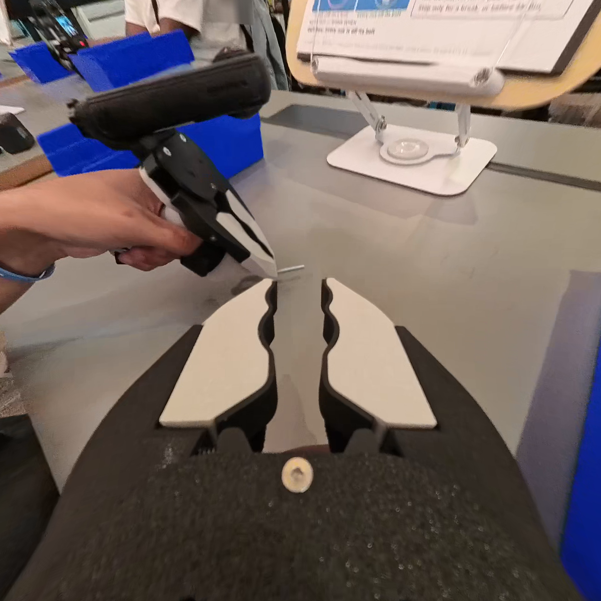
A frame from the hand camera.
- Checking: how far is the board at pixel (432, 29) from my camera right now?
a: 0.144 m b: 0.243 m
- b: 0.243 m
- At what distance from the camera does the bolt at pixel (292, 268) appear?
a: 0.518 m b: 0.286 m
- b: 0.286 m
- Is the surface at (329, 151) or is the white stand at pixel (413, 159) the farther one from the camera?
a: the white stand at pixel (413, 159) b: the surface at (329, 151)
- b: the surface at (329, 151)
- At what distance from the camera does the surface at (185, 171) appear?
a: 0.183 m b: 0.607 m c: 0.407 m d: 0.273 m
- a: 0.183 m
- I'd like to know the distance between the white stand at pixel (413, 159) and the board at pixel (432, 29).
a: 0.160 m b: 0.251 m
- a: 0.160 m
